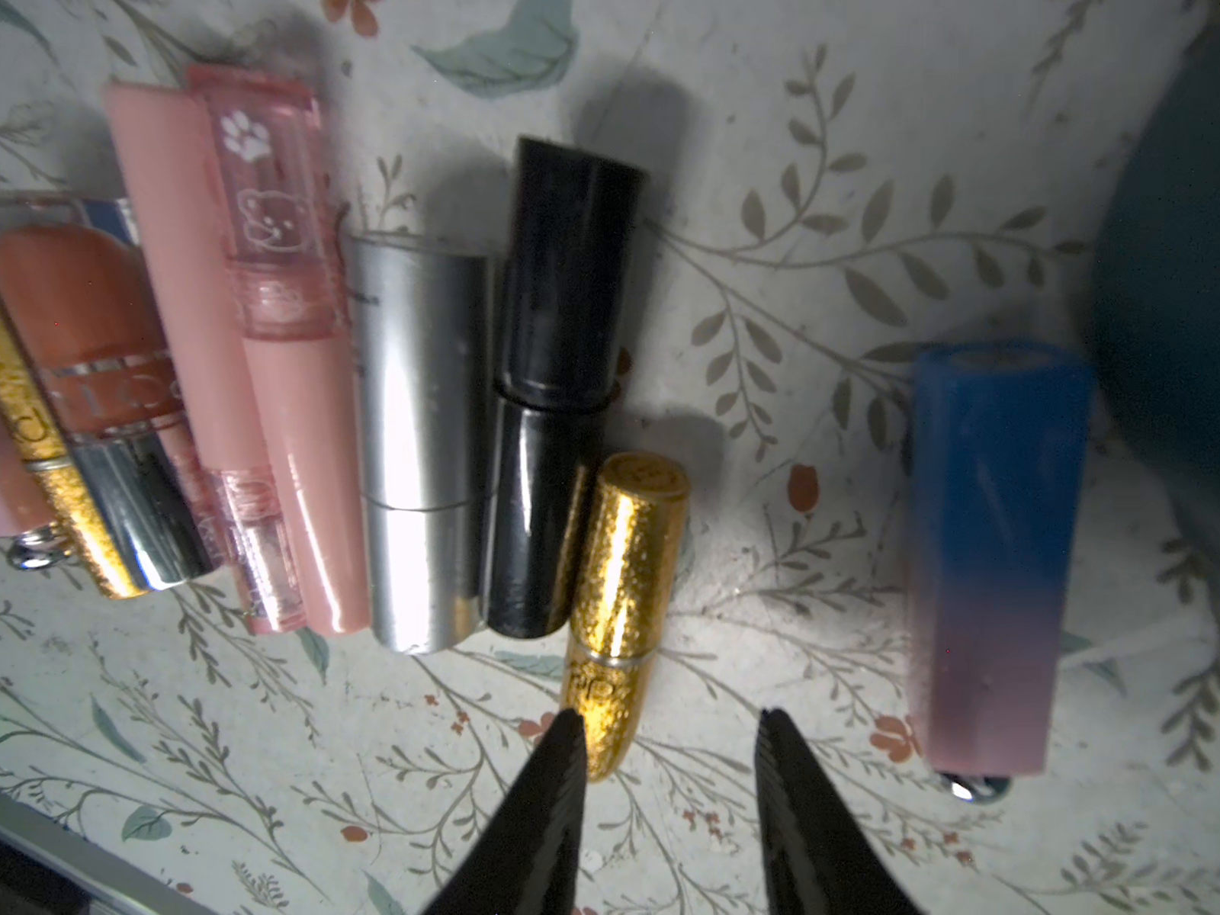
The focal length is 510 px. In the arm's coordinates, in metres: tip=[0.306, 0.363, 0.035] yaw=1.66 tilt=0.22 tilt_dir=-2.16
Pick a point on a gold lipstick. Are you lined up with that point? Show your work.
Gold lipstick: at (630, 585)
Going straight down, the gripper lands at: (702, 650)
Offset right in the image ≈ -0.011 m
Offset up in the image ≈ 0.026 m
Image right, in the arm's axes = (cos(yaw), sin(yaw)) = (cos(1.66), sin(1.66)) = (-0.089, 0.996)
Image up, in the arm's axes = (-sin(yaw), cos(yaw)) = (-0.996, -0.089)
Move = offset right · image right + offset up · image up = -0.011 · (-0.089, 0.996) + 0.026 · (-0.996, -0.089) = (-0.025, -0.013) m
Goal = tip + move = (0.306, 0.363) + (-0.025, -0.013) = (0.281, 0.350) m
Length of the move = √((-0.025)² + (-0.013)²) = 0.028 m
Lined up (within 0.02 m)? 0.028 ≥ 0.02, so no
